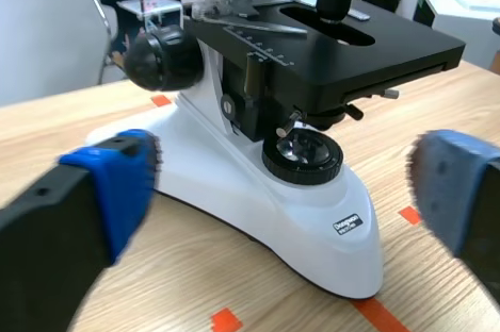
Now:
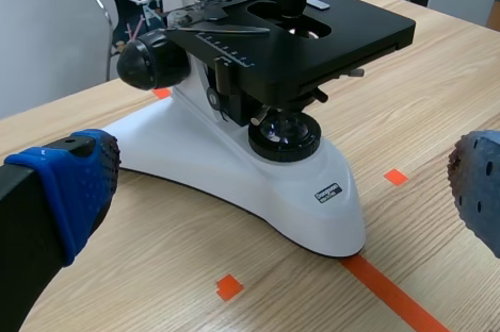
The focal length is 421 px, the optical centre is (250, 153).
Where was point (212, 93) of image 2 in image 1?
[228, 100]
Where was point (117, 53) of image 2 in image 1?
[112, 63]
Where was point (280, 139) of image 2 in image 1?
[299, 159]
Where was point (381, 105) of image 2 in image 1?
[393, 139]
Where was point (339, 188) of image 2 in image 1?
[360, 220]
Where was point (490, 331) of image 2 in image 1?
out of view
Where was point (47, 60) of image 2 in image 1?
[38, 62]
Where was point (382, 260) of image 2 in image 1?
[399, 306]
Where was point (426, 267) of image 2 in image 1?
[449, 318]
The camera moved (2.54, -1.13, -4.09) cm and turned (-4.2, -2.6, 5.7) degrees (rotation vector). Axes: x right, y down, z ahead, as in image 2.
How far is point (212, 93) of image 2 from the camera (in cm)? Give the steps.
In image 1: (228, 100)
Lens distortion: small
With the camera's turn undone = (228, 100) rotated by (4.2, 2.6, -5.7) degrees = (240, 70)
Disparity in x = 240 - 212 = 28 px
Pixels from centre = 240 - 250 = -10 px
Depth = (focal length * move right - pixels from centre * move ahead) / disparity = (421 * 2.54 - (-10) * (-4.09)) / 28 = (1069.34 - 40.9) / 28 = 1028.44 / 28 = 36.7 cm
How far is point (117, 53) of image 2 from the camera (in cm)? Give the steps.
In image 1: (112, 63)
Lens distortion: small
With the camera's turn undone = (112, 63) rotated by (4.2, 2.6, -5.7) degrees = (121, 45)
Disparity in y = 45 - 53 = -8 px, too small to triangulate
Estimated depth: about 140.9 cm
